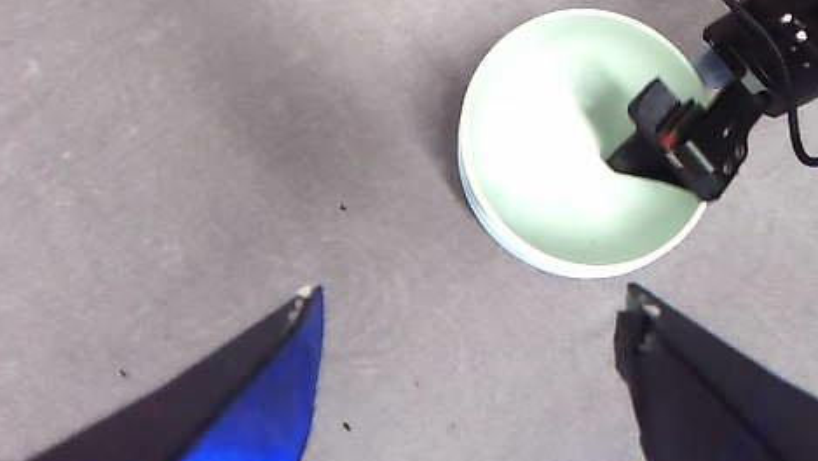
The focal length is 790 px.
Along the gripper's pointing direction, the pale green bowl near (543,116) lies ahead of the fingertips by 33.1 cm.
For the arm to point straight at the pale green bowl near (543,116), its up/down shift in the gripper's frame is 7.1 cm down.
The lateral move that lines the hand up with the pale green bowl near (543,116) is 4.1 cm to the right.
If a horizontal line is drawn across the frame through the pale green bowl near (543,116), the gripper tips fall below it.
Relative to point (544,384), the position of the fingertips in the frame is higher.
